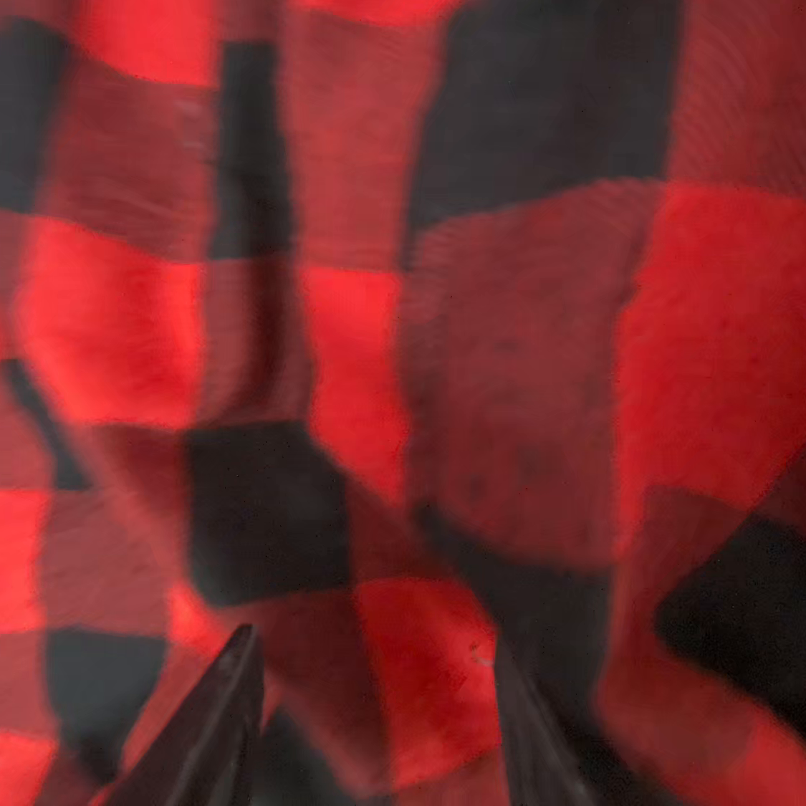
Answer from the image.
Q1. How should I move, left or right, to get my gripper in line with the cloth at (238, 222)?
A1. left

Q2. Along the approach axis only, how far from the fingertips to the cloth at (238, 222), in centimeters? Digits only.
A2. 3.6

